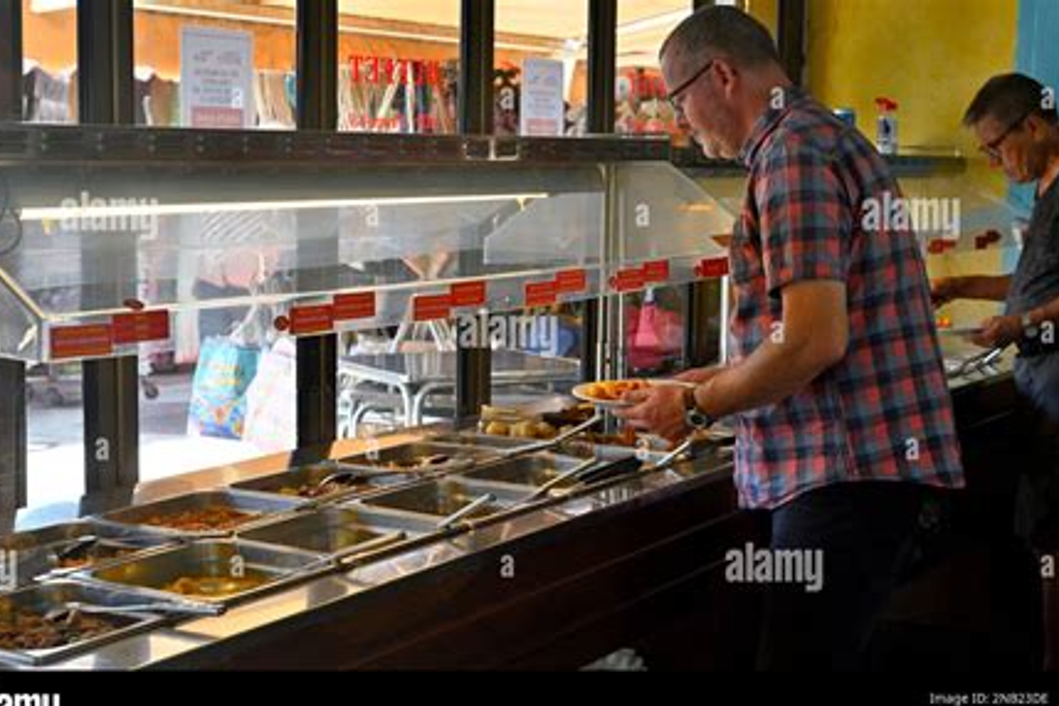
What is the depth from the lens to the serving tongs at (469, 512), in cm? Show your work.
Edge pixels: (439, 527), (493, 494)
Actual size across the line of sight ≈ 13.0 cm
Apparent size = √((493 − 439)² + (527 − 494)²) = 63 px
Focal length ≈ 1540 px
Distance = focal length × actual size ÷ apparent size = 1540 × 13.0 ÷ 63 = 317.8 cm
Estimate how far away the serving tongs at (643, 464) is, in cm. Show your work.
Edge pixels: (582, 471), (692, 450)
Actual size across the line of sight ≈ 27.2 cm
Apparent size = √((692 − 582)² + (471 − 450)²) = 112 px
Distance = focal length × actual size ÷ apparent size = 1540 × 27.2 ÷ 112 = 374.0 cm
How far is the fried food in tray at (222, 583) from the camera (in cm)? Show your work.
Edge pixels: (162, 589), (268, 581)
Actual size across the line of sight ≈ 19.5 cm
Apparent size = √((268 − 162)² + (589 − 581)²) = 106 px
Distance = focal length × actual size ÷ apparent size = 1540 × 19.5 ÷ 106 = 283.3 cm
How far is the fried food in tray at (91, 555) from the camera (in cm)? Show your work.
Edge pixels: (56, 566), (137, 548)
Actual size across the line of sight ≈ 15.8 cm
Apparent size = √((137 − 56)² + (566 − 548)²) = 83 px
Distance = focal length × actual size ÷ apparent size = 1540 × 15.8 ÷ 83 = 293.2 cm
